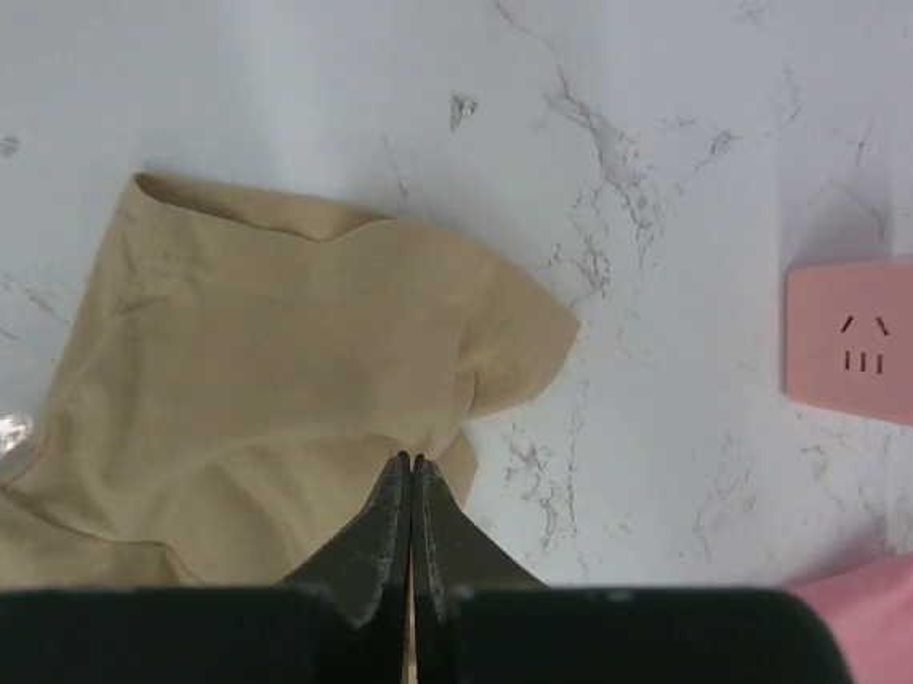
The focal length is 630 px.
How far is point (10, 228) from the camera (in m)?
0.190
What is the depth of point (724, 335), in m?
0.265
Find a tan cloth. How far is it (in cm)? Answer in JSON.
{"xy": [268, 343], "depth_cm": 21.4}
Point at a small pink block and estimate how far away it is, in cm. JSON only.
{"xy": [859, 319], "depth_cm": 23.8}
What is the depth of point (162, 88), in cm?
19.4
